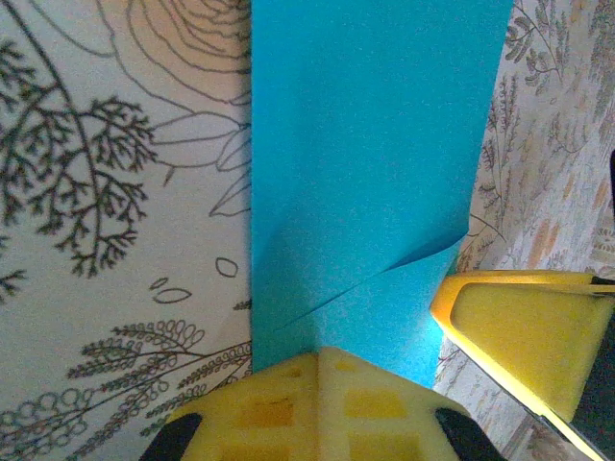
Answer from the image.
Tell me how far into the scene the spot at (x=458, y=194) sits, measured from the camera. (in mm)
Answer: 127 mm
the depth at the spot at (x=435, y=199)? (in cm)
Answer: 11.6 cm
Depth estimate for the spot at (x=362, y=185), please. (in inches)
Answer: 3.4 in
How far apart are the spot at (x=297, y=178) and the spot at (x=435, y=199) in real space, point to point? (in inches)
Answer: 2.4 in
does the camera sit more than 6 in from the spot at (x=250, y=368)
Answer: No
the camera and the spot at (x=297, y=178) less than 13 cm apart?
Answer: Yes
